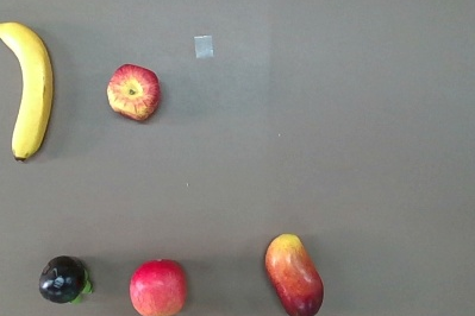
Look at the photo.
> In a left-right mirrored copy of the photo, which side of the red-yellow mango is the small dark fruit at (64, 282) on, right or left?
right
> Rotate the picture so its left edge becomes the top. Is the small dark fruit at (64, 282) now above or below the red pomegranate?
above
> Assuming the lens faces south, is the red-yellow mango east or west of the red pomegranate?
west
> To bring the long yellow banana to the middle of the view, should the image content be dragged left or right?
right
